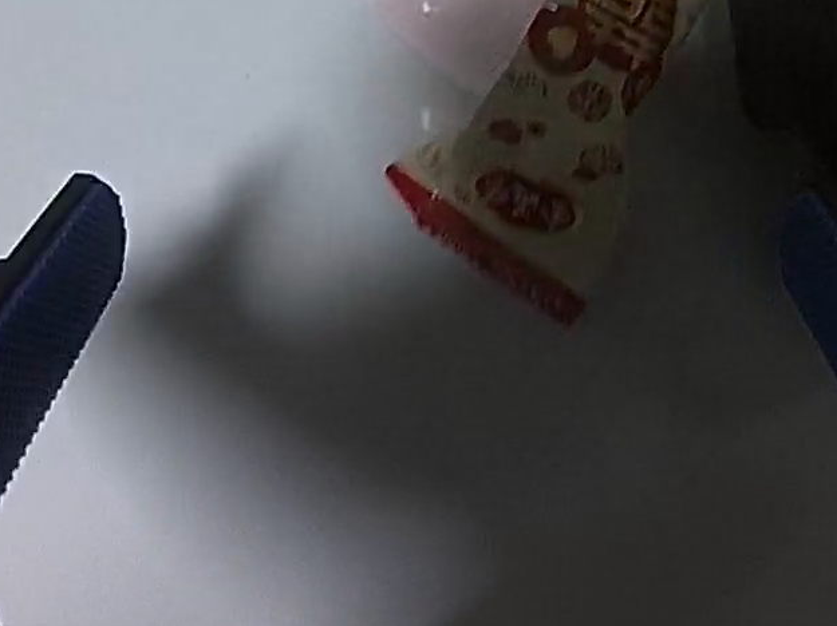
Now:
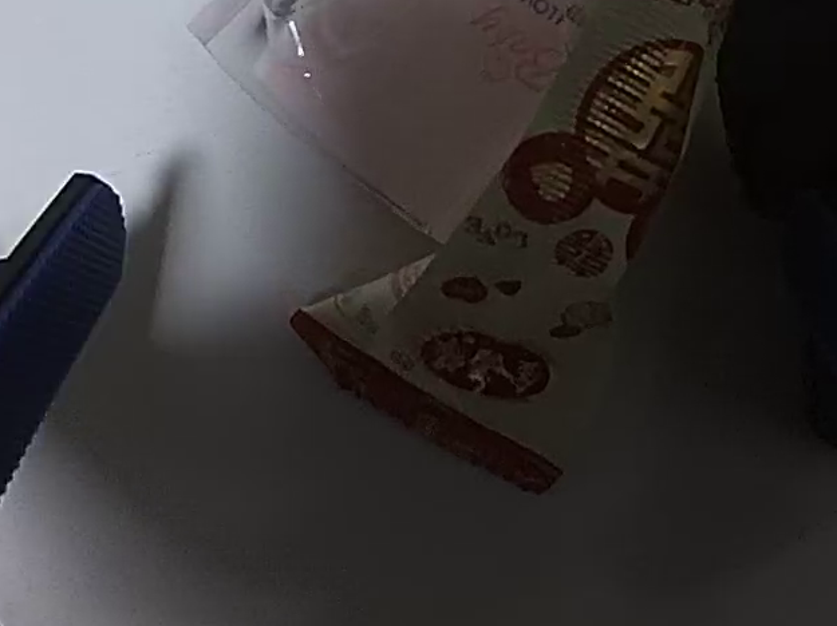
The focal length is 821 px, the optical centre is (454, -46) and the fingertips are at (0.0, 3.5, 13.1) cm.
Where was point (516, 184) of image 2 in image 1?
[536, 45]
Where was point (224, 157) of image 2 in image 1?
[342, 56]
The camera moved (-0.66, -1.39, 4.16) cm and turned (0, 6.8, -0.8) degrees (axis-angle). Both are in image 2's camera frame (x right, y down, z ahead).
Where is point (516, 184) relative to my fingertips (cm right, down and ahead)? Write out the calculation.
Match in image 1: (536, 45)
Lens distortion: small
With the camera's turn undone = (536, 45) rotated by (0, -6.8, 0.8) degrees = (437, 45)
Disparity in y = 45 - 184 = -139 px
Pixels from centre = 45 - (-46) = 91 px
Depth = (focal length * move down - pixels from centre * move ahead) / disparity = (821 * (-1.39) - 91 * 4.16) / (-139) = (-1141.19 - 378.56) / (-139) = -1519.75 / (-139) = 10.9 cm
Right of the camera = (x - centre x) * depth / focal length = (516 - 454) * 10.9 / 821 = 0.8 cm
Down from the camera = (y - centre y) * depth / focal length = (184 - (-46)) * 10.9 / 821 = 3.1 cm
Offset = (right, down, depth) - fingertips = (0.8, 3.1, 10.9) - (0.0, 3.5, 13.1) = (0.8, -0.4, -2.2) cm
Between the fingers? yes
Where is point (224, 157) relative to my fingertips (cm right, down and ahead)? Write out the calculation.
Match in image 1: (342, 56)
Lens distortion: too large to triangulate
Estimated depth ~ 13.8 cm
Right of the camera ~ -4.1 cm
Down from the camera ~ 3.6 cm
Offset = (right, down, depth) - fingertips = (-4.1, 3.6, 13.8) - (0.0, 3.5, 13.1) = (-4.1, 0.1, 0.7) cm
Between the fingers? maybe
